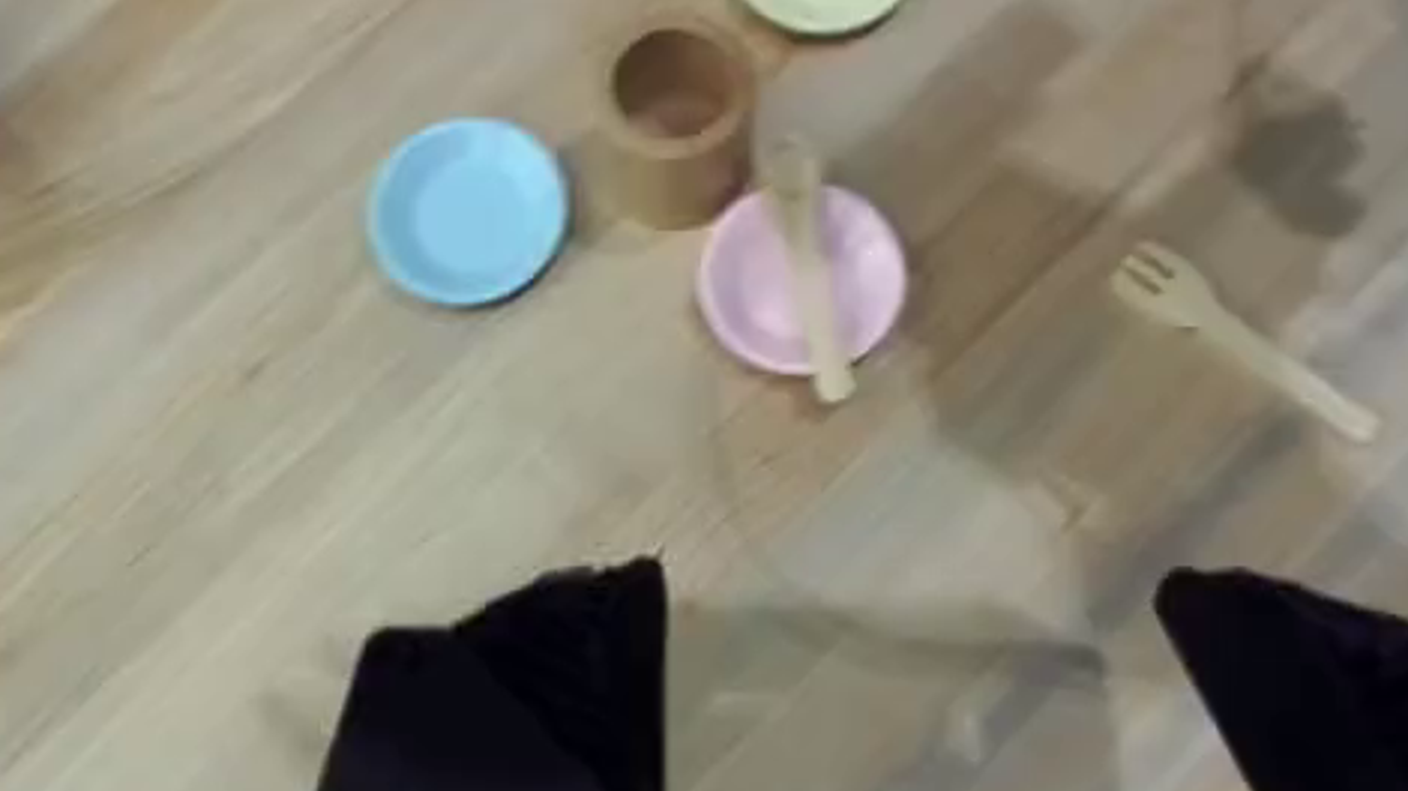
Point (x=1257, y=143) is 0.0cm above the table.
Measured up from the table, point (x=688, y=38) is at 5.4cm.
